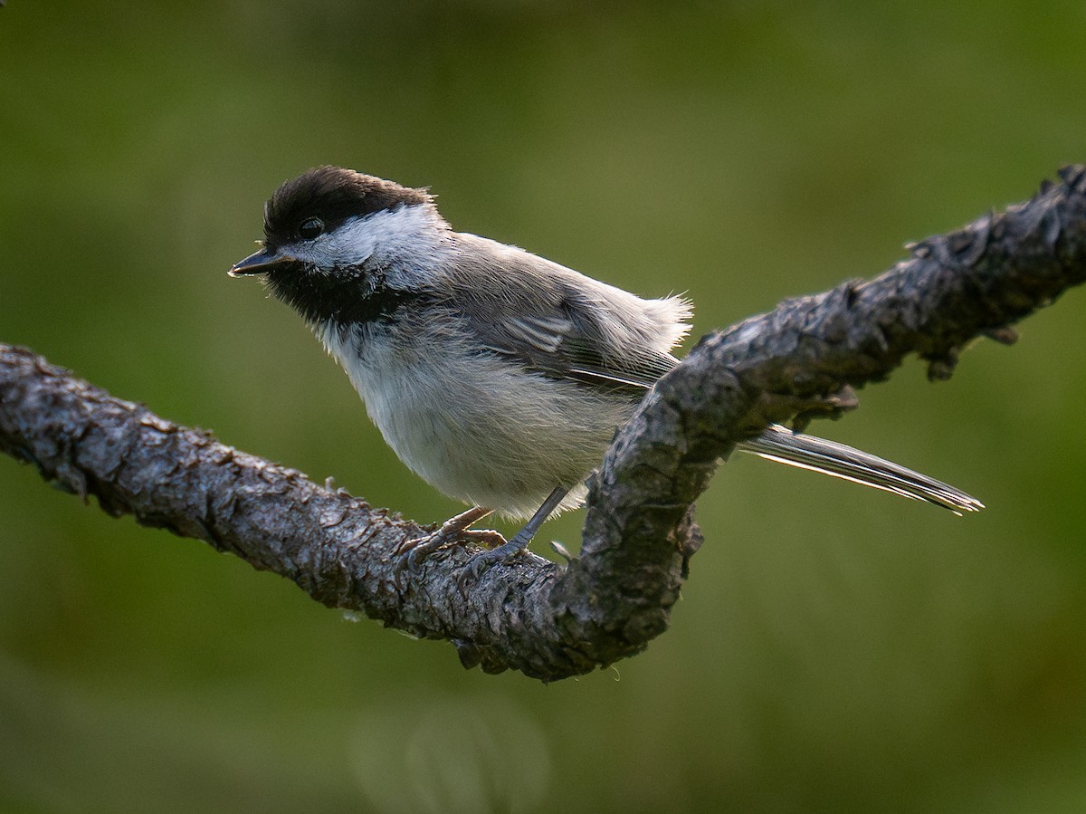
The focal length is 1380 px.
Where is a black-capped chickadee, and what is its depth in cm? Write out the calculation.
Position in the image: (490, 351)
Edge pixels: (262, 248), (974, 509)
Size in the image = sqrt((974 - 262)^2 + (509 - 248)^2) = 758 px
Real size: about 12.1 cm
Distance from the camera = focal length * real size / size in the image = 1380 * 12.1 / 758 = 22.0 cm
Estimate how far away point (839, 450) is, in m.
0.19
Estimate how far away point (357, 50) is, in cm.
20.4
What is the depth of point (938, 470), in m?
0.19
